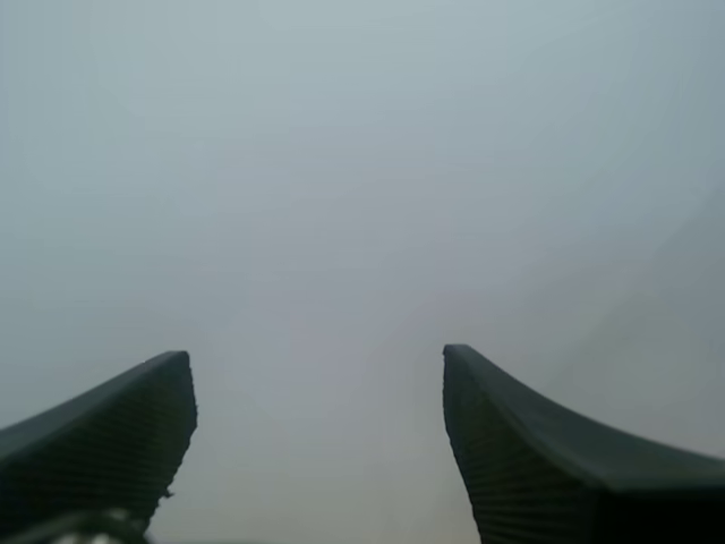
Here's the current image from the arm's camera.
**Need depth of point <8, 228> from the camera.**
12.5 inches

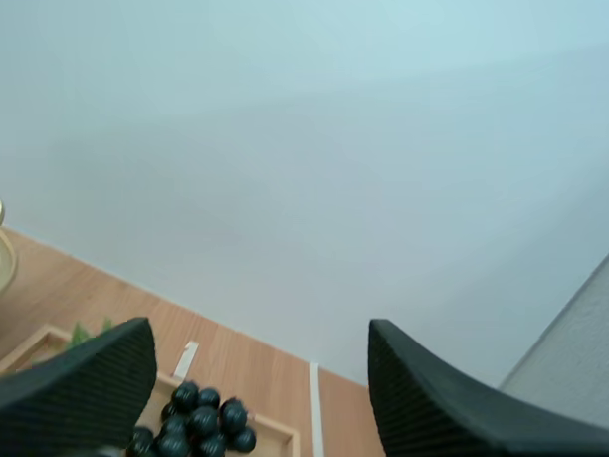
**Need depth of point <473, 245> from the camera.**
19.0 inches

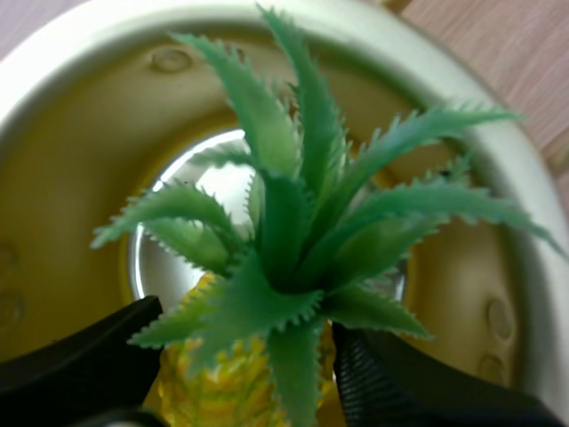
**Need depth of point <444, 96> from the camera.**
2.7 inches

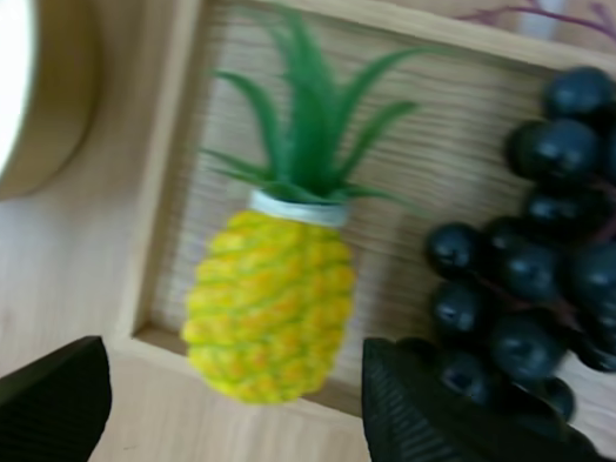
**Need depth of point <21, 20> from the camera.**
5.1 inches

